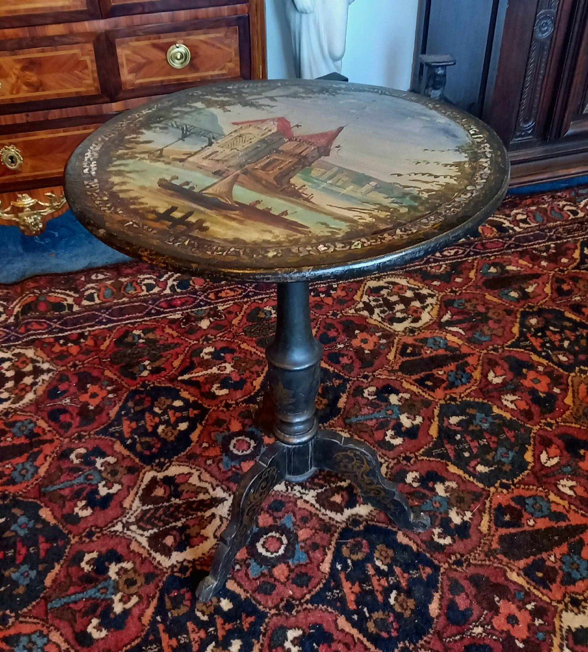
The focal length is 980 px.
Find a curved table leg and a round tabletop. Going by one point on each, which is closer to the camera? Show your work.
Curved table leg: pixel (243, 515), depth ≈ 155.5 cm
Round tabletop: pixel (286, 178), depth ≈ 140.4 cm
Comparison: 140.4 < 155.5
Closer: round tabletop
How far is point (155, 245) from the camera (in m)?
1.265
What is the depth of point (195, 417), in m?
1.898
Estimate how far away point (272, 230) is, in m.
1.291
